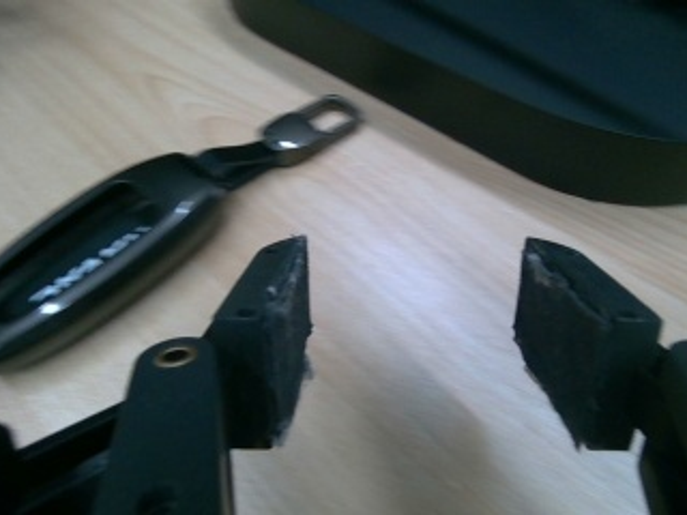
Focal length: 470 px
Along the viewing direction, how far away is the black key fob at <84, 258>? Report lengths in centimeters. Roughly is fine. Digits only. 14
Say the depth of the spot at <574, 393>. Report lengths in centimeters. Roughly is fine. Digits only. 7
Need the farther of the spot at <243, 425> and the spot at <479, 172> from the camera. spot at <479, 172>
Calculate the distance from the spot at <460, 404> to the black key fob at <84, 258>. Report lengths in centimeters. Roughly is fine. Digits only. 11
Could you check if the spot at <473, 316> is closer to the camera than 28 cm? Yep.
What's the z-distance of the spot at <432, 50> from the camera? Report lengths in centimeters. Roughly is fine. Digits only. 22
Tell me if the spot at <217, 177> is farther away than the spot at <460, 404>. Yep.
Distance between the spot at <574, 393> and the spot at <243, 425> please
Report lengths in centimeters. Roughly is fine. Digits only. 5
